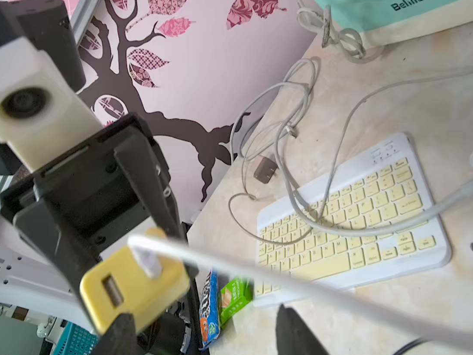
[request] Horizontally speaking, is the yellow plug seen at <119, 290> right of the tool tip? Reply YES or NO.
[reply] NO.
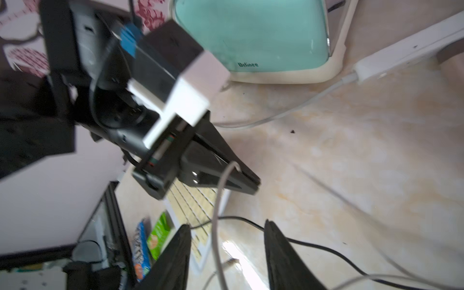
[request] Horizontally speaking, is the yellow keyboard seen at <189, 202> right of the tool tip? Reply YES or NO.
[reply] NO.
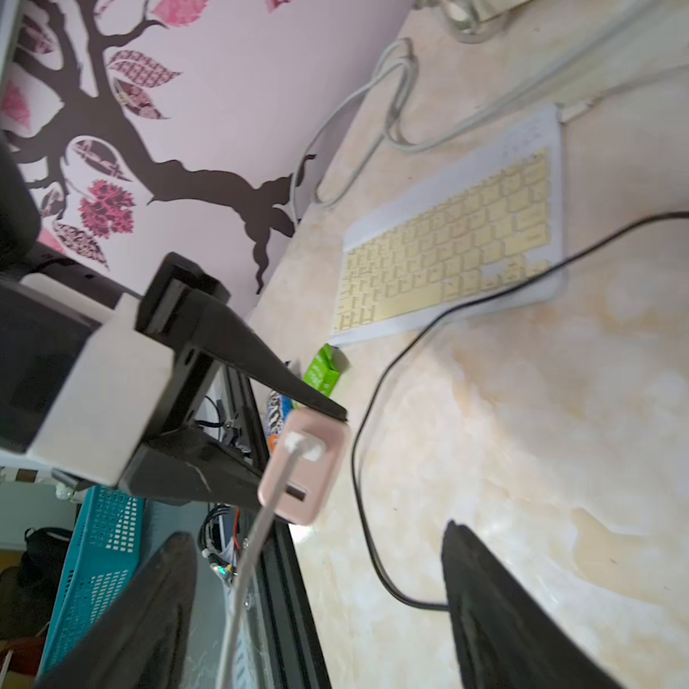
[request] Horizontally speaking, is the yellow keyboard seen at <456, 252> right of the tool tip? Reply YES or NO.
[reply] YES.
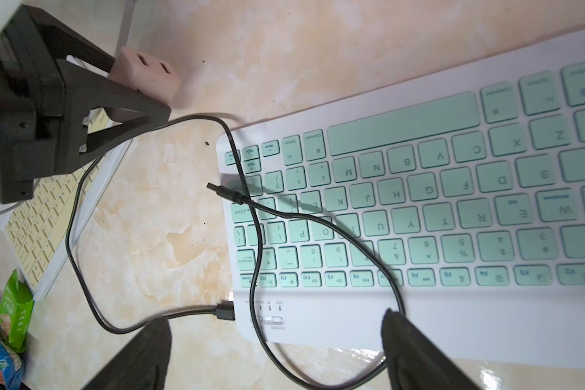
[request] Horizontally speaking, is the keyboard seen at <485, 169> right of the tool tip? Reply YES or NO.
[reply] YES.
